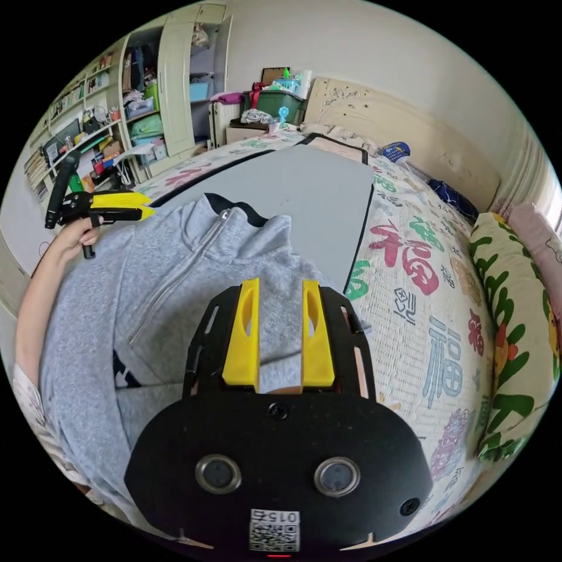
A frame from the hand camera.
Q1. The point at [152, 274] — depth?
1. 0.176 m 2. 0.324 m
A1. 2.

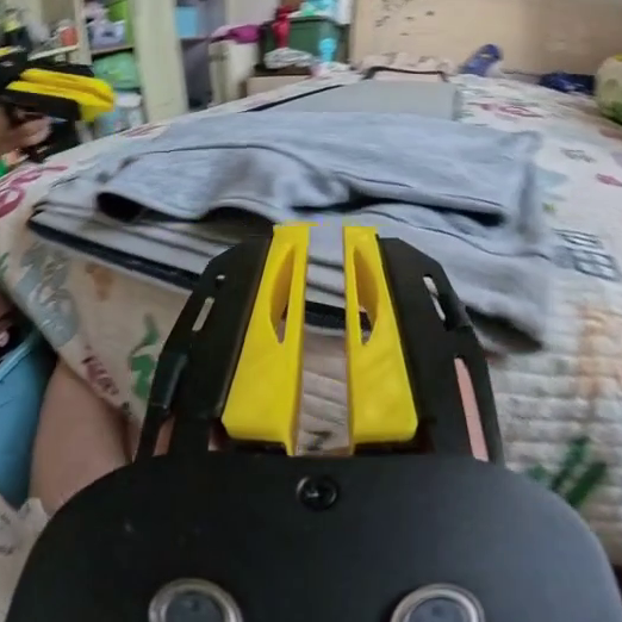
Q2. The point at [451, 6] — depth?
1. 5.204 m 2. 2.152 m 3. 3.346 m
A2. 2.

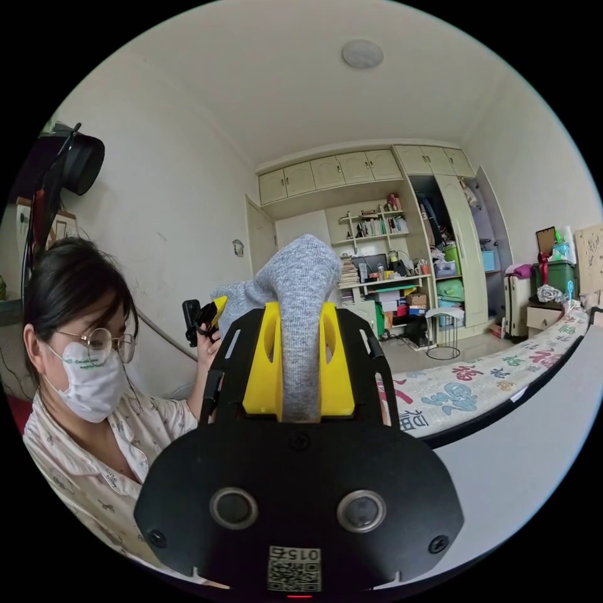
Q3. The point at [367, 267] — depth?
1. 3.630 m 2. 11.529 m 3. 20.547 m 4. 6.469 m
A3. 1.

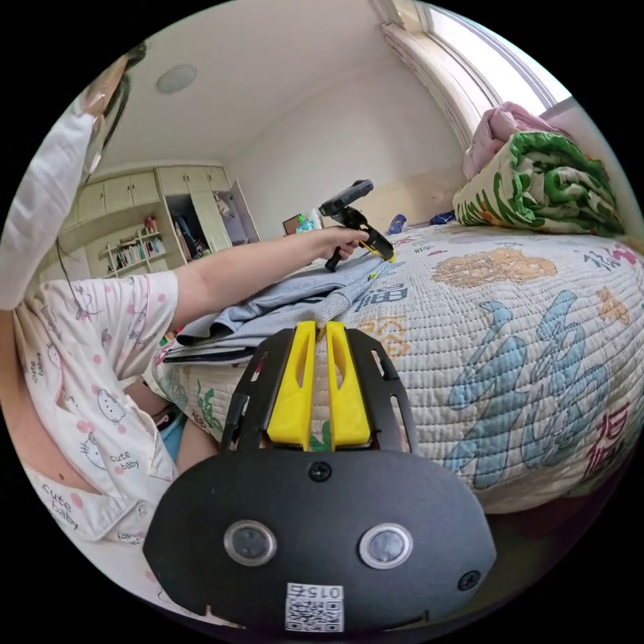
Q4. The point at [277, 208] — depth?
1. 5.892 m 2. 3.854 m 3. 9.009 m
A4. 2.

